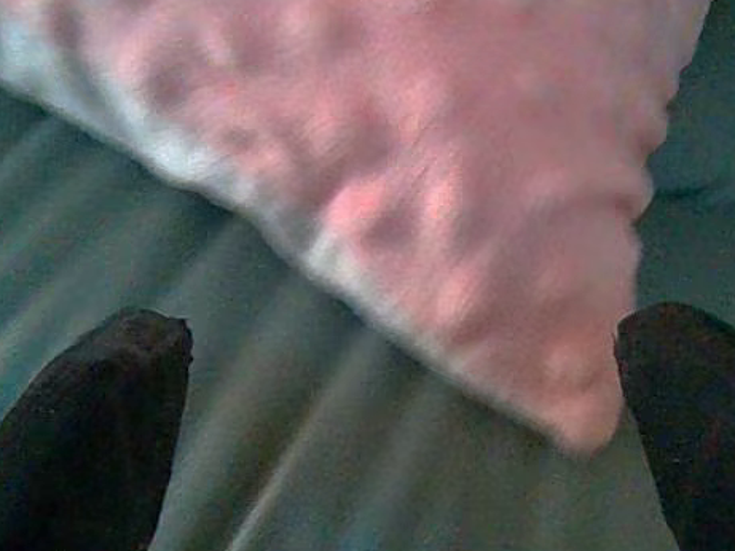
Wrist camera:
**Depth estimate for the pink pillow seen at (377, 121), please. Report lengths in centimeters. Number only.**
13.0

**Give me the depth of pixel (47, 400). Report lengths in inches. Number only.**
2.7

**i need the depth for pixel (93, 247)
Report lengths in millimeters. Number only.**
145

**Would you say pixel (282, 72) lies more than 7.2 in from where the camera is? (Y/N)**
N

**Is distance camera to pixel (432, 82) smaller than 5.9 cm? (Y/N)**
N

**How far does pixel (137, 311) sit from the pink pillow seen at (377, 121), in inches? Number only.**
2.5

